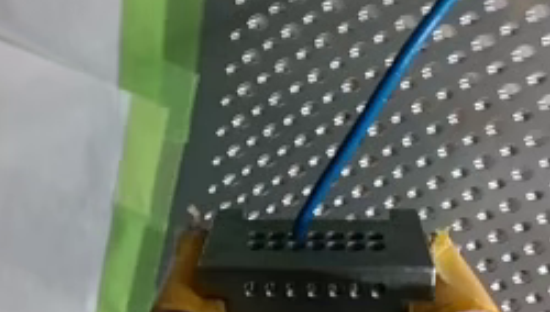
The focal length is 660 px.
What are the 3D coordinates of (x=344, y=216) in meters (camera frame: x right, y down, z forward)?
(0.041, 0.036, 0.393)

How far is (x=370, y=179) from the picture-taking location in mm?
377

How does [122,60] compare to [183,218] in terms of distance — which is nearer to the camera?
[122,60]

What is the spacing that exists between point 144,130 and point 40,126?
0.08m

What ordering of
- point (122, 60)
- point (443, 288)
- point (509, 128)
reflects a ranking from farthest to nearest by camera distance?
1. point (122, 60)
2. point (509, 128)
3. point (443, 288)

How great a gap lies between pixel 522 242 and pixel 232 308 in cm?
27.9

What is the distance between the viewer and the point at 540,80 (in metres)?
0.33

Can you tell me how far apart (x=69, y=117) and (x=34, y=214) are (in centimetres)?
9.3

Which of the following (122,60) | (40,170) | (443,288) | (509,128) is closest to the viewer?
(443,288)

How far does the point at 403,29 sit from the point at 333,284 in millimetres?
246

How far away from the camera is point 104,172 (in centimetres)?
44.6

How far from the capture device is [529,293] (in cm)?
36.9

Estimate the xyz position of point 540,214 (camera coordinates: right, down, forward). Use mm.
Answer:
(142, 31, 350)

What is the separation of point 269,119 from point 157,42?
0.263 ft

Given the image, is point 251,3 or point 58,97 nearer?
point 251,3

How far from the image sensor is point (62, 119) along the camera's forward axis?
444mm

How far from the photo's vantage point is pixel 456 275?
0.12 metres

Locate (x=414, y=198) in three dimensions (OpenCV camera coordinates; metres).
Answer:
(0.079, 0.024, 0.372)

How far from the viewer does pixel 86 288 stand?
49.3cm

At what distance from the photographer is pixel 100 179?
450 millimetres

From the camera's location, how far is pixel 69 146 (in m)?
0.45

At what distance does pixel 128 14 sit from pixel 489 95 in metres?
0.21

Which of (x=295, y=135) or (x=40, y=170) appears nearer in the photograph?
(x=295, y=135)
